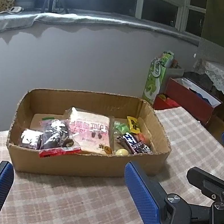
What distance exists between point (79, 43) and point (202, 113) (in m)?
0.681

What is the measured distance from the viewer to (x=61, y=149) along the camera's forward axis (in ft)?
0.719

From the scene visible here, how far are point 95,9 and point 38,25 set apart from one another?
3.231ft

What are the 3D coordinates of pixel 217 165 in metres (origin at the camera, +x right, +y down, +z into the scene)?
(0.261, 0.120, 0.356)

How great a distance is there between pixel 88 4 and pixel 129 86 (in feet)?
2.870

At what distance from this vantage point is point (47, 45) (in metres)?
0.631

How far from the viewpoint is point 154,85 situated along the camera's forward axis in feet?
3.283

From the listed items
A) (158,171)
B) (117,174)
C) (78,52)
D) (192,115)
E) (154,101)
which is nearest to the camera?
(117,174)

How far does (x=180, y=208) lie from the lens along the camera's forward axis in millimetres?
75

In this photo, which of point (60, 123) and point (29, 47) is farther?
point (29, 47)

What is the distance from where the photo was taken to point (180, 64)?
1.140m

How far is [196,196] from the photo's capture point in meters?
0.275

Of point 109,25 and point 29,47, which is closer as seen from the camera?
point 29,47

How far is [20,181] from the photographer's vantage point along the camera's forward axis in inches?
8.94

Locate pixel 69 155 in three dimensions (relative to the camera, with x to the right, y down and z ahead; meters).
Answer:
(-0.055, 0.058, 0.225)

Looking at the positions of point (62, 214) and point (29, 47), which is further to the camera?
point (29, 47)

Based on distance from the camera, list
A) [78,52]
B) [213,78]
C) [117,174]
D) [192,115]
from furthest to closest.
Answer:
[213,78] → [192,115] → [78,52] → [117,174]

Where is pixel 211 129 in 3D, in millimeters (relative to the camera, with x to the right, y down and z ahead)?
(644, 102, 986)

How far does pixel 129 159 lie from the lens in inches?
9.84

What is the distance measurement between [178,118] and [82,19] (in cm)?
52.0

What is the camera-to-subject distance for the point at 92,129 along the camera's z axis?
30.9cm

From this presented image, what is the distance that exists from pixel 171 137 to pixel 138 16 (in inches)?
62.31

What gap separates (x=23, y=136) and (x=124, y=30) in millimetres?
706
